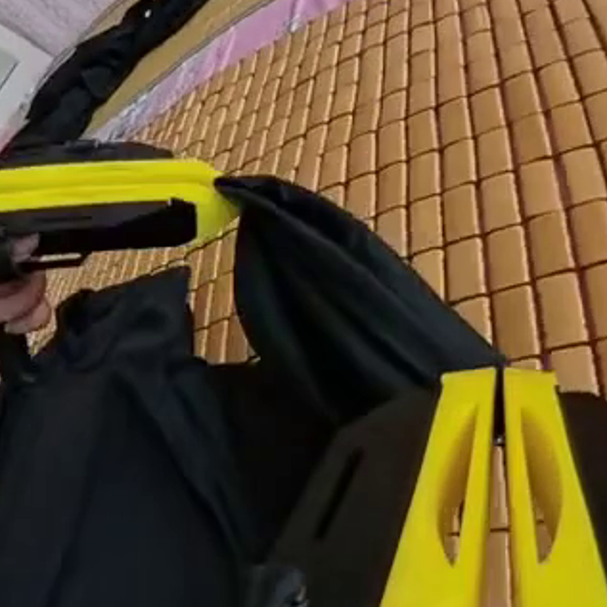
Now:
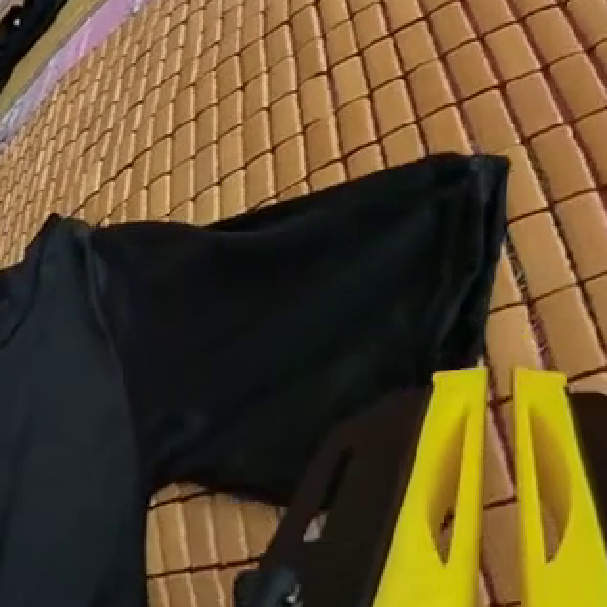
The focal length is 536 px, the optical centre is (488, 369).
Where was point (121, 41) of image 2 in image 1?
[275, 59]
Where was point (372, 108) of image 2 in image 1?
out of view
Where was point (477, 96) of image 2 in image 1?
out of view
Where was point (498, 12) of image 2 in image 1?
out of view
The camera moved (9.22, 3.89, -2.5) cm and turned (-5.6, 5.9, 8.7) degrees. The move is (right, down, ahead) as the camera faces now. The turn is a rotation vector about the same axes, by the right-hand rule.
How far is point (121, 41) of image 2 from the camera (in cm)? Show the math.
In image 1: (275, 59)
Lens distortion: too large to triangulate
Depth by eye ≈ 46.1 cm
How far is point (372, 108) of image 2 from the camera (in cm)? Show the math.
In image 1: out of view, so can't triangulate
Depth by eye ≈ 29.0 cm
